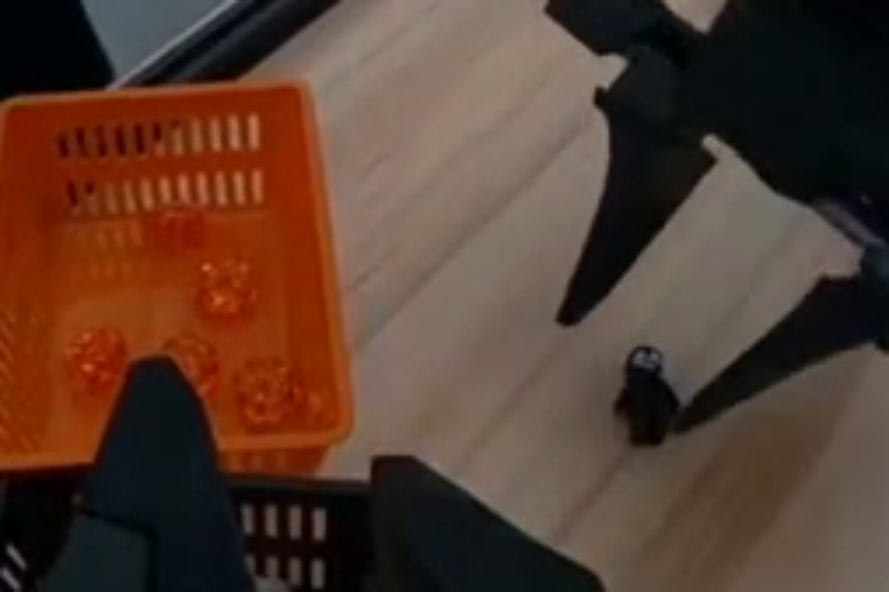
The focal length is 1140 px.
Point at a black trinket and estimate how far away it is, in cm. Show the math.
Pixel: (645, 394)
Endpoints: (626, 354), (660, 442)
Span in pixels = √((660 − 626)² + (442 − 354)²) = 94 px
Actual span ≈ 3.2 cm
Distance = focal length × actual span ÷ span in pixels = 1140 × 3.2 ÷ 94 = 38.8 cm
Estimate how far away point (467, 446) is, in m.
0.386
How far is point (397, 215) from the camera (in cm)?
45.2
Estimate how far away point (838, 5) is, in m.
0.280
